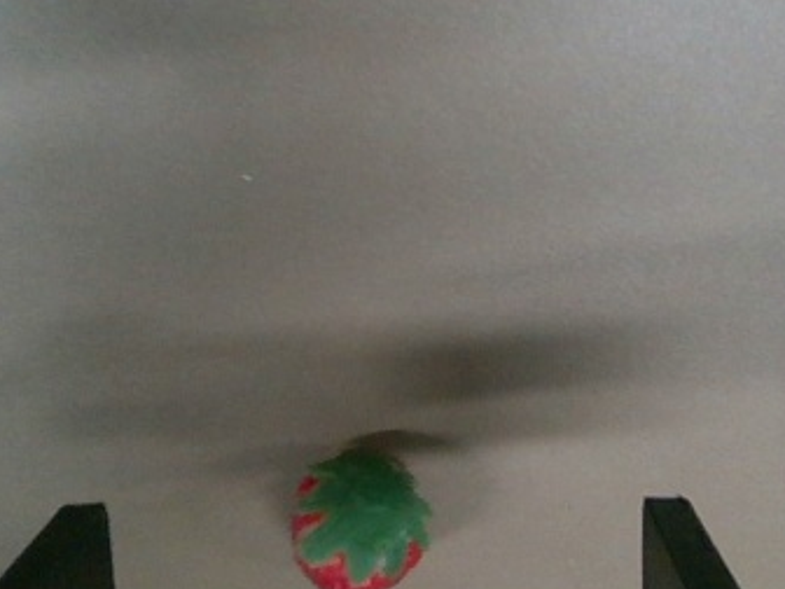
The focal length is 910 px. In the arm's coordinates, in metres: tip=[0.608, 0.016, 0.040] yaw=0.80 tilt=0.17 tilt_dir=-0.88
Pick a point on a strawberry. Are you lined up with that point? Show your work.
Strawberry: at (363, 513)
Going straight down, the gripper lands at: (392, 392)
Offset right in the picture ≈ -0.007 m
Offset up in the picture ≈ -0.018 m
Picture right, in the arm's axes = (cos(yaw), sin(yaw)) = (cos(0.80), sin(0.80)) = (0.697, 0.717)
Picture up, in the arm's axes = (-sin(yaw), cos(yaw)) = (-0.717, 0.697)
Move = offset right × picture right + offset up × picture up = -0.007 × (0.697, 0.717) + (-0.018) × (-0.717, 0.697) = (0.008, -0.018) m
Target = tip + move = (0.608, 0.016) + (0.008, -0.018) = (0.616, -0.002) m
Length of the move = √(0.008² + (-0.018)²) = 0.01970 m
Lined up (within 0.02 m)? 0.01970 < 0.02, so yes
